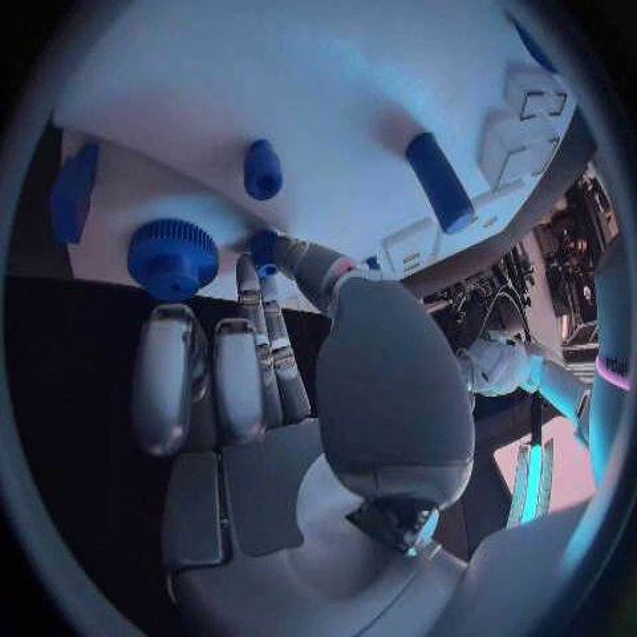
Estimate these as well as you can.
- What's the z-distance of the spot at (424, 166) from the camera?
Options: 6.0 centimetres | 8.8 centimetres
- 6.0 centimetres
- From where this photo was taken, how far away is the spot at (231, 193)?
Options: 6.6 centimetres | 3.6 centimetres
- 6.6 centimetres
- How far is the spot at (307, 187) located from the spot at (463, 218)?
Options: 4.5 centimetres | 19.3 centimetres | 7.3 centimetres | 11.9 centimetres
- 7.3 centimetres
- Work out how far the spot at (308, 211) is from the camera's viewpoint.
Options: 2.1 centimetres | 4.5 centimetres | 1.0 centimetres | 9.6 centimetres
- 9.6 centimetres
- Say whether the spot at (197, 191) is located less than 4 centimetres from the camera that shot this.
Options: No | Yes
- No
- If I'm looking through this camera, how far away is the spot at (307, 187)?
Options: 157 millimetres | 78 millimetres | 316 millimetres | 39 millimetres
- 78 millimetres
